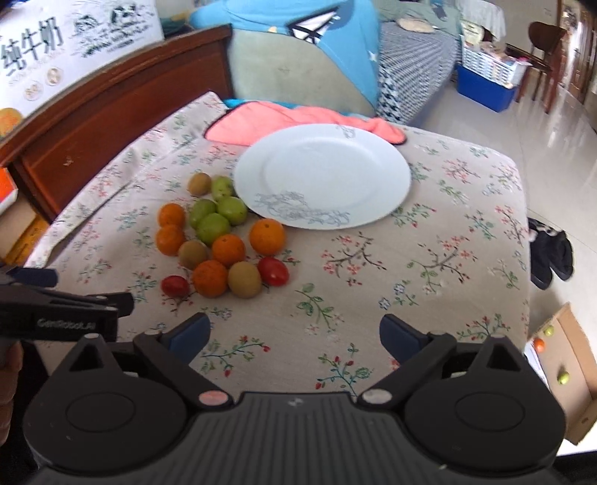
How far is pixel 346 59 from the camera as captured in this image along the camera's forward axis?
37.8cm

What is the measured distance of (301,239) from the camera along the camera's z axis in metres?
0.26

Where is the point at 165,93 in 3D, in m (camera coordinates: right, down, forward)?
(-0.232, -0.285, 0.402)

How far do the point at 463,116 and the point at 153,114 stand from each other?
56.51 inches

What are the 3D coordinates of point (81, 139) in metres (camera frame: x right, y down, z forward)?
(-0.327, -0.172, 0.307)

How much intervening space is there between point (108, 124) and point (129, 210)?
0.17m

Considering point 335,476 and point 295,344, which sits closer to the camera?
point 335,476

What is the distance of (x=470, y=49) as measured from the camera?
105.1 centimetres

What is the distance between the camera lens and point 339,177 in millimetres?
311

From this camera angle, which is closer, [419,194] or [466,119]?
[419,194]

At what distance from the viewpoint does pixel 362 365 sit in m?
0.19

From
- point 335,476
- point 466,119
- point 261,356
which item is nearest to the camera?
point 335,476

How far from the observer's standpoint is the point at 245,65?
485 millimetres

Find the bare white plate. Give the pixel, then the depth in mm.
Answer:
[377,157], 325 mm

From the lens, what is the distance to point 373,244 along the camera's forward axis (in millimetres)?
250

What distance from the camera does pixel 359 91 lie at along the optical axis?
418 millimetres

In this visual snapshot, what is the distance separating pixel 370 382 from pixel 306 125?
338mm

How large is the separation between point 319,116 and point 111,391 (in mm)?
419

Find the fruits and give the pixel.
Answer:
(220, 239)
